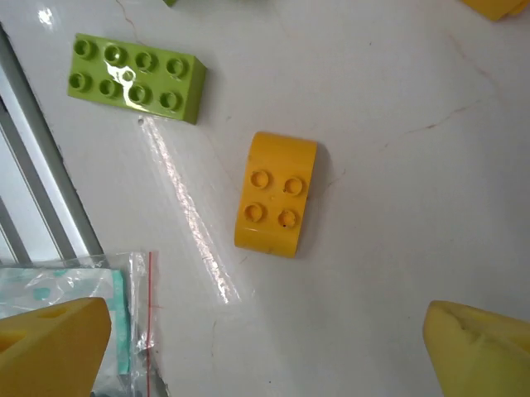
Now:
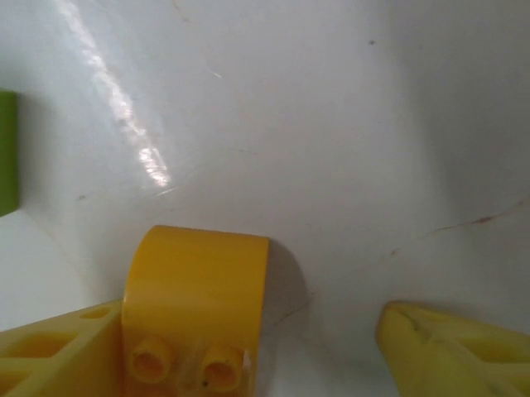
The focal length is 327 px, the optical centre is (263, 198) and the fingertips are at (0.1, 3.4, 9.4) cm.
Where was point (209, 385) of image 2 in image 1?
[286, 191]
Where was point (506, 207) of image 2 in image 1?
[440, 119]
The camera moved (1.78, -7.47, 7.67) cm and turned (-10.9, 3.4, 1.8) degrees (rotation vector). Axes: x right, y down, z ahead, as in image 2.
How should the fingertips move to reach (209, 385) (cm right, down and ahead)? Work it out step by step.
Same point in image 1: (286, 191)
Lens distortion: small
Corrected for the turn = (286, 191) rotated by (10.9, -3.4, -1.8) degrees = (266, 127)
Disparity in y = 127 − 385 = -258 px
Pixels from centre = 127 − 198 = -71 px
Depth = (focal length × move down − pixels from centre × move ahead) ÷ disparity = (327 × (-7.47) − (-71) × 7.67) ÷ (-258) = (-2442.69 − (-544.57)) ÷ (-258) = -1898.12 ÷ (-258) = 7.4 cm
Right of the camera = (x − centre x) × depth ÷ focal length = (209 − 263) × 7.4 ÷ 327 = -1.2 cm
Down from the camera = (y − centre y) × depth ÷ focal length = (385 − 198) × 7.4 ÷ 327 = 4.2 cm
From the fingertips = (right, down, depth) − fingertips = (-1.2, 4.2, 7.4) − (0.1, 3.4, 9.4) = (-1.3, 0.8, -2.0) cm
Would closing now pinch that exact spot? yes
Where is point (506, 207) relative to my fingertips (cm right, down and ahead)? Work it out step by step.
Same point in image 1: (440, 119)
Lens distortion: small
Corrected for the turn = (440, 119) rotated by (10.9, -3.4, -1.8) degrees = (423, 47)
Disparity in y = 47 − 207 = -160 px
Pixels from centre = 47 − 198 = -151 px
Depth = (focal length × move down − pixels from centre × move ahead) ÷ disparity = (327 × (-7.47) − (-151) × 7.67) ÷ (-160) = (-2442.69 − (-1158.17)) ÷ (-160) = -1284.52 ÷ (-160) = 8.0 cm
Right of the camera = (x − centre x) × depth ÷ focal length = (506 − 263) × 8.0 ÷ 327 = 5.9 cm
Down from the camera = (y − centre y) × depth ÷ focal length = (207 − 198) × 8.0 ÷ 327 = 0.2 cm
From the fingertips = (right, down, depth) − fingertips = (5.9, 0.2, 8.0) − (0.1, 3.4, 9.4) = (5.8, -3.2, -1.4) cm
Would closing now pinch that exact spot? no
